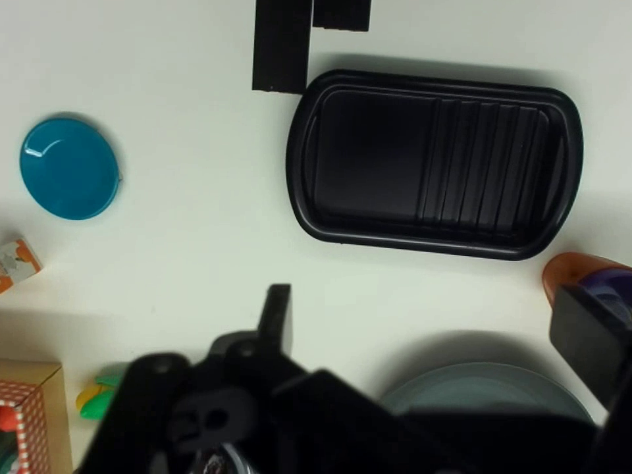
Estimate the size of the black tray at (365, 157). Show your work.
Physical size ≈ 25.7 cm
Opposite edges: (286, 152), (580, 179)
Apparent size = √((580 − 286)² + (179 − 152)²) = 295 px
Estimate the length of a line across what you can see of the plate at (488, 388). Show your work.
Physical size ≈ 16.5 cm
Opposite edges: (399, 386), (571, 393)
Apparent size = √((571 − 399)² + (393 − 386)²) = 172 px
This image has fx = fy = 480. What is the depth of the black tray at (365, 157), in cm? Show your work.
Depth = focal length × physical size / apparent size = 480 × 25.7 / 295 = 41.8 cm
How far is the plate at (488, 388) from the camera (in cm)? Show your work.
Depth = focal length × physical size / apparent size = 480 × 16.5 / 172 = 46.0 cm
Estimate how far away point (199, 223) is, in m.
0.485
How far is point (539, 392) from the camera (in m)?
0.495
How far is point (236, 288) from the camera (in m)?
0.502
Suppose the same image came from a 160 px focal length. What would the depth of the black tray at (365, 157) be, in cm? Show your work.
Depth = focal length × physical size / apparent size = 160 × 25.7 / 295 = 13.9 cm
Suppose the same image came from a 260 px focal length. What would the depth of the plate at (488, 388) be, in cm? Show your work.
Depth = focal length × physical size / apparent size = 260 × 16.5 / 172 = 24.9 cm
